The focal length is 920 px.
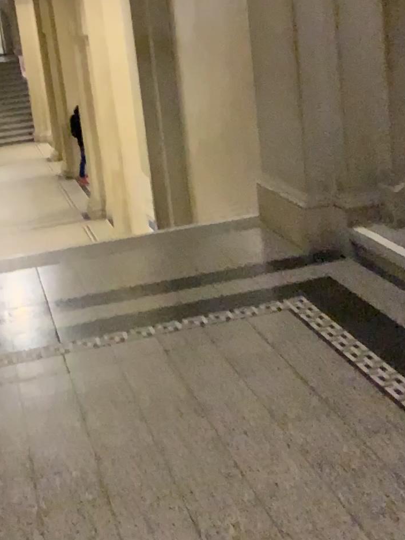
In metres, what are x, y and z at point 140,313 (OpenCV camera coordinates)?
(-0.29, 0.20, 4.36)

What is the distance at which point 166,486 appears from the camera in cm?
279

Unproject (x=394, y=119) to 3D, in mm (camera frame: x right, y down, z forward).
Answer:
(951, -743, 4500)

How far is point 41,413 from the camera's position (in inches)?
134

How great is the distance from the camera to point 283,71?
482cm

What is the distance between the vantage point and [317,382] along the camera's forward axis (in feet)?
11.1

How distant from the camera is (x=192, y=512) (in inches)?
104

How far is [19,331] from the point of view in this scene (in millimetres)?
4296

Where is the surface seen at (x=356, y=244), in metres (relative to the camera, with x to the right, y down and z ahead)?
(0.76, -0.13, 4.54)

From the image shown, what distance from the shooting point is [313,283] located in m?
4.50

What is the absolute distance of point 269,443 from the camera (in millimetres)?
2989

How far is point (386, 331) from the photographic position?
3.81 metres
